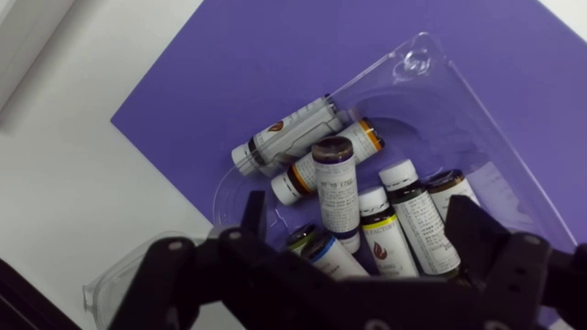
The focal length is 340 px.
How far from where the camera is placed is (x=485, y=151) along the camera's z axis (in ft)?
0.58

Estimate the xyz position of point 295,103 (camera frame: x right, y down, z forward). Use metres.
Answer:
(0.000, -0.045, 0.240)

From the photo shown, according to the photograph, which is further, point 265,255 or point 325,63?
point 325,63

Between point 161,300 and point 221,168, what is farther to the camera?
point 221,168

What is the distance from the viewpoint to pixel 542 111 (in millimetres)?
214

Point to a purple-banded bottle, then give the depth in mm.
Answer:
[337, 188], 196 mm

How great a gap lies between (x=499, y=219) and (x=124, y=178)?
272mm

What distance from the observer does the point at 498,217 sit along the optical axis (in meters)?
0.21

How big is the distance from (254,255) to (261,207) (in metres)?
0.04

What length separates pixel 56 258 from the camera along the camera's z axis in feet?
0.94

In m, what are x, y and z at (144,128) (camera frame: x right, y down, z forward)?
(-0.117, -0.030, 0.262)

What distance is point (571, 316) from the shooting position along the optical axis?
4.41 inches

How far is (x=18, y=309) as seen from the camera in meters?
0.29

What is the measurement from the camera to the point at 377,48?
0.23 m

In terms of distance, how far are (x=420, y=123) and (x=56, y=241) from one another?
308mm

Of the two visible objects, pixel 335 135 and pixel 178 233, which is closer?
pixel 335 135

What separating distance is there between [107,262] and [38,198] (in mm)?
81

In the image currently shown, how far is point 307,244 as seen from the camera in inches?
8.57
